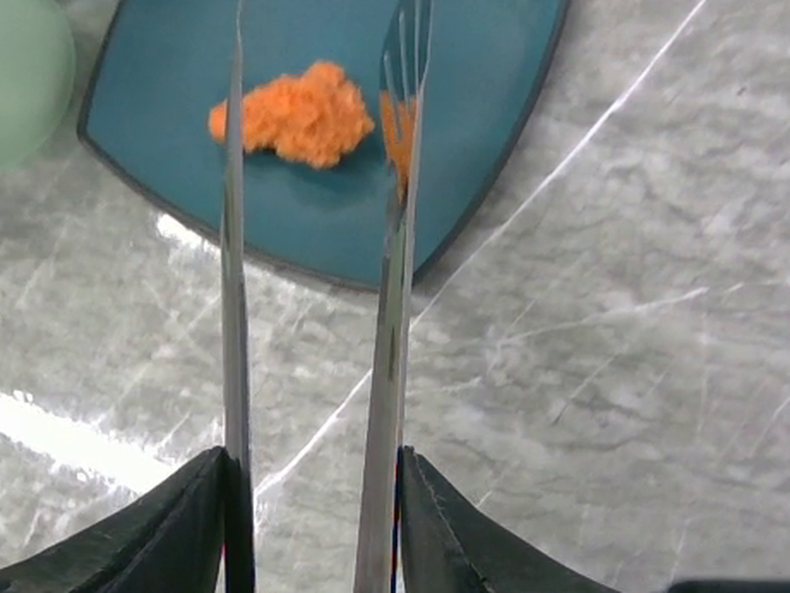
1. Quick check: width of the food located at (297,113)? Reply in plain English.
The real width of the food located at (297,113) is roughly 55 mm.
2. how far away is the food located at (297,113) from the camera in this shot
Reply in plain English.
From the viewpoint of this photo, the food located at (297,113) is 276 mm away.
